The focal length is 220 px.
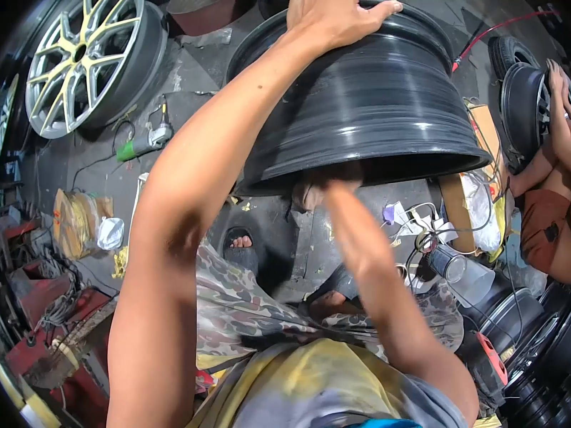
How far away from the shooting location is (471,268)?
0.519 m

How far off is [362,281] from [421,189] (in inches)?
19.79

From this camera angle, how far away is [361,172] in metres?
0.538

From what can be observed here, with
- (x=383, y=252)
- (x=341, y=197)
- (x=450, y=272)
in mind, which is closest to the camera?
(x=383, y=252)

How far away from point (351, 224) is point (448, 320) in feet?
1.005

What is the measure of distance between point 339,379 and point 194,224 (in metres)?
0.202

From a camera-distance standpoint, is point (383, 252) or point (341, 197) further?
point (341, 197)

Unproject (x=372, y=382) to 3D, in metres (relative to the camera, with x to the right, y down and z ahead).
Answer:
(0.087, 0.174, 0.163)

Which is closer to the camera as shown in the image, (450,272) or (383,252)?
(383,252)

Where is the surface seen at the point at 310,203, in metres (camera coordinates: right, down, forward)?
(0.067, -0.029, 0.579)

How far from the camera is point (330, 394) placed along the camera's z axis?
14.7 cm

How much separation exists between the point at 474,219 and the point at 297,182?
0.572m

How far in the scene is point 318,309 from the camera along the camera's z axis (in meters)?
0.615

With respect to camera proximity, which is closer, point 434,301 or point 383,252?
point 383,252

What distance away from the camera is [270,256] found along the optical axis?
68.5 cm

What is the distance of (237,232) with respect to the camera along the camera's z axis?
666mm

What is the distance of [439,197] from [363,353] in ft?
2.022

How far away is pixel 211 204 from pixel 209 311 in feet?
0.664

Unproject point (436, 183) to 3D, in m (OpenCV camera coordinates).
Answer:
(0.515, -0.112, 0.617)

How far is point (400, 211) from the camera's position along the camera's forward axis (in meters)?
0.633

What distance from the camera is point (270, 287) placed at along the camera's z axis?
2.358ft

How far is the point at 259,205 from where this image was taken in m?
0.658

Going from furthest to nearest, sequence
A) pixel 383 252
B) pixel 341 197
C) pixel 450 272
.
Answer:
pixel 450 272 → pixel 341 197 → pixel 383 252
